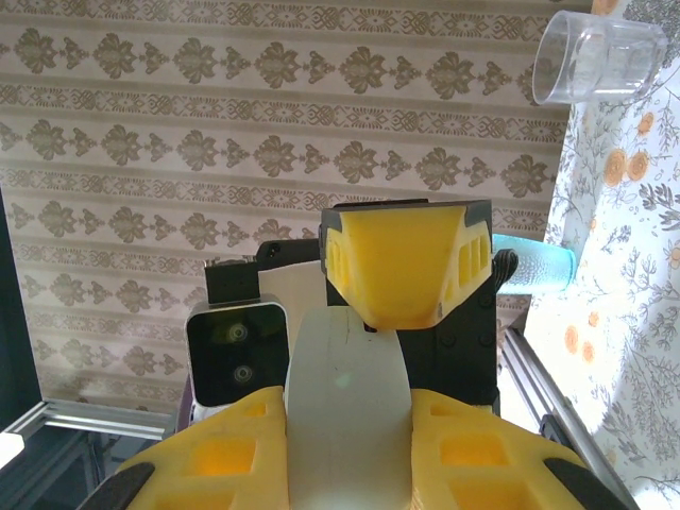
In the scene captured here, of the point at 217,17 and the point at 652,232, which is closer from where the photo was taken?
the point at 652,232

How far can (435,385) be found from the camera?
168 mm

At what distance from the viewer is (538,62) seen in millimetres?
438

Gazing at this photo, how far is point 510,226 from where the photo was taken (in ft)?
2.248

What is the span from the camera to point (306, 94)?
0.663 meters

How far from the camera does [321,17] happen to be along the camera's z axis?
0.629m

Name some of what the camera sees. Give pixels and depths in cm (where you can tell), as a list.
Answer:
- case (349, 414): 7.7 cm
- clear cup (595, 55)

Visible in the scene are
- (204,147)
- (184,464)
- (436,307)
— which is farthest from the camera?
(204,147)

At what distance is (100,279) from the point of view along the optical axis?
799 millimetres

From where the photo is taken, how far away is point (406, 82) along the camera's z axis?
0.642 metres

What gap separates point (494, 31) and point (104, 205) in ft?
2.358

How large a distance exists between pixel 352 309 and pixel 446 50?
2.068 feet

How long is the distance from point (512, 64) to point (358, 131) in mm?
251

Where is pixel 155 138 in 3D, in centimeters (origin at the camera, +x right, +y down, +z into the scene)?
(-32.2, -19.9, 70.8)

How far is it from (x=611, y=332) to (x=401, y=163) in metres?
0.390

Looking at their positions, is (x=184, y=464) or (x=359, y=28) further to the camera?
(x=359, y=28)

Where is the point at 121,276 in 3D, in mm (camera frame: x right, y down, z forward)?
(-425, 42, 791)

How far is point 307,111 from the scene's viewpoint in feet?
2.196
